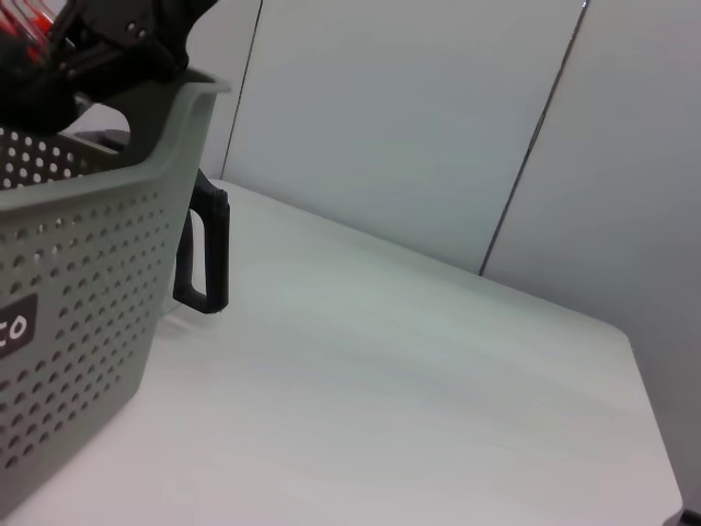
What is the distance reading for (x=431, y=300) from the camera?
0.720 metres

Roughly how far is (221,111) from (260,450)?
617 mm

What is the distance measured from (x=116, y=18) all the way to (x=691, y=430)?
83.3 cm

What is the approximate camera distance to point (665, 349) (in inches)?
33.12

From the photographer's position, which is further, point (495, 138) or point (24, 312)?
point (495, 138)

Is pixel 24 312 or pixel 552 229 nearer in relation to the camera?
pixel 24 312

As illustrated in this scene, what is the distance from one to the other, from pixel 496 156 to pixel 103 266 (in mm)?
640

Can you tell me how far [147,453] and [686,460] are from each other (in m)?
0.767

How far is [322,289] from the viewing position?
0.657 m

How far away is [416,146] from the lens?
861 millimetres

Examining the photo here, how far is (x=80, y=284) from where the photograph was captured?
276 millimetres

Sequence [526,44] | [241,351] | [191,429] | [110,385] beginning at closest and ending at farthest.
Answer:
[110,385] < [191,429] < [241,351] < [526,44]

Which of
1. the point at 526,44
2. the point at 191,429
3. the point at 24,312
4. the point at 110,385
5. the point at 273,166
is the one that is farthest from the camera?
the point at 273,166

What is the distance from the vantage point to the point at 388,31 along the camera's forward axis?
2.744ft

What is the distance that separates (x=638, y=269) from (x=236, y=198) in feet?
1.679

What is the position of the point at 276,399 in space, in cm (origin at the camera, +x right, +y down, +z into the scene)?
(-4.4, 8.8, 44.3)

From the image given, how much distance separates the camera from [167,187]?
0.315 m

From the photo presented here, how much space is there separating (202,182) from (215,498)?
0.711ft

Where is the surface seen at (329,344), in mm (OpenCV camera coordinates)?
(-12, 63, 545)

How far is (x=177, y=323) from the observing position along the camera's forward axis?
19.76 inches

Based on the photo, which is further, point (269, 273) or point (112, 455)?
point (269, 273)

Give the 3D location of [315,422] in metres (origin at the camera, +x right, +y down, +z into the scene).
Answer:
(-0.018, 0.100, 0.431)

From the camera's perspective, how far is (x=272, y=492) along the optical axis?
355 millimetres
